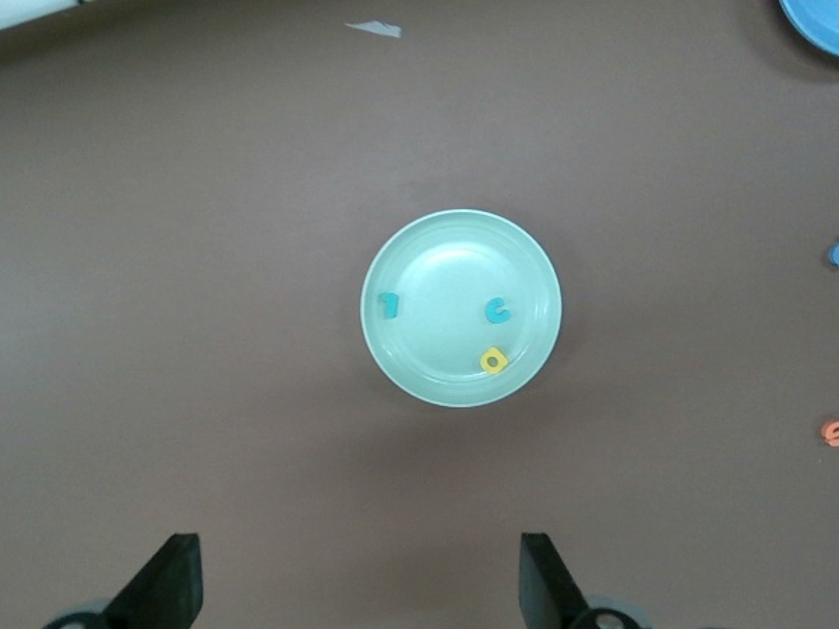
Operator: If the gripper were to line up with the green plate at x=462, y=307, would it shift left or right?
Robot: right
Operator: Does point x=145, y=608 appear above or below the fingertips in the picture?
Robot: below
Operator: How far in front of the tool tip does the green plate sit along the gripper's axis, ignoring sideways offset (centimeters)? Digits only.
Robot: 39.8
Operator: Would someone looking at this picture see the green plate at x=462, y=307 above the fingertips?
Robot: yes
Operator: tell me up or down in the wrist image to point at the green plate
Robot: up
